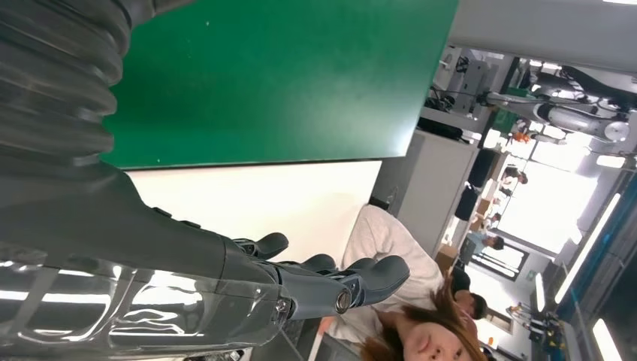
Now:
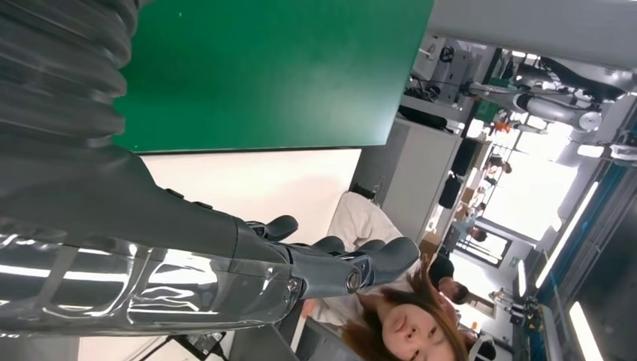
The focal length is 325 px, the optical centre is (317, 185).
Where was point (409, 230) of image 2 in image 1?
[425, 243]
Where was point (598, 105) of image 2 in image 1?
[624, 115]
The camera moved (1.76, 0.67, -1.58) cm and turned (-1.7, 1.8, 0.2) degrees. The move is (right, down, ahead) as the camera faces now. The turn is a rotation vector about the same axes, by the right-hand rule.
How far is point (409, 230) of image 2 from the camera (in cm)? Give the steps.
Match in image 1: (425, 243)
Lens distortion: small
Corrected for the turn = (425, 243) rotated by (1.7, -1.8, -0.2) degrees = (413, 232)
Disparity in x = 413 - 409 = 4 px, too small to triangulate
Estimated depth ≈ 199.4 cm
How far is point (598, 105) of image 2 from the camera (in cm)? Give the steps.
Match in image 1: (624, 115)
Lens distortion: small
Corrected for the turn = (624, 115) rotated by (1.7, -1.8, -0.2) degrees = (607, 106)
Disparity in x = 607 - 598 = 9 px, too small to triangulate
Estimated depth ≈ 122.5 cm
